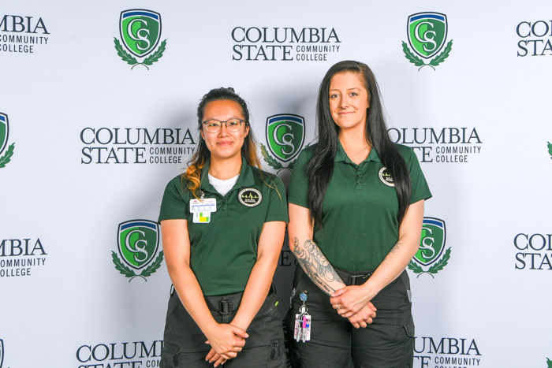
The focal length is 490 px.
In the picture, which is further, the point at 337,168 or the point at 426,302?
the point at 426,302

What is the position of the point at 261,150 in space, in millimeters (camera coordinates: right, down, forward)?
(-68, -154, 2264)

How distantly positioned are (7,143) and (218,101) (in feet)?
3.37

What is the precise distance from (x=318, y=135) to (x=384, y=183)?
316 millimetres

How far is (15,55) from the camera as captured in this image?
2.13 m

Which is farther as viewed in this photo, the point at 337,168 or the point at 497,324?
the point at 497,324

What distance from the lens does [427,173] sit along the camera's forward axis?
7.49ft

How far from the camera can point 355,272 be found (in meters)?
1.73

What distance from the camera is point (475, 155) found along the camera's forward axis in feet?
7.38

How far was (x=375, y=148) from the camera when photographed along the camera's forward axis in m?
1.82

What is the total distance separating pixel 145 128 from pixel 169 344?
1013 millimetres

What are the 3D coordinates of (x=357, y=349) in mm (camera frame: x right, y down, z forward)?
(290, 589, 1729)

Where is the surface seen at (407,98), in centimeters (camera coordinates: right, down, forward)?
(61, -40, 227)

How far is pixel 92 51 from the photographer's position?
7.15 feet

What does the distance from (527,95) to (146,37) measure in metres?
1.76

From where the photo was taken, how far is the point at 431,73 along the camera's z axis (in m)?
2.26

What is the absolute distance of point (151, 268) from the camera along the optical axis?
227cm

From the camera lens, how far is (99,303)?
2.22 m

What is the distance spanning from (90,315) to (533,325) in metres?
2.04

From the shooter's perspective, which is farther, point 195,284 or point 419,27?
point 419,27

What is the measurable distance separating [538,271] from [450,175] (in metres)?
0.60
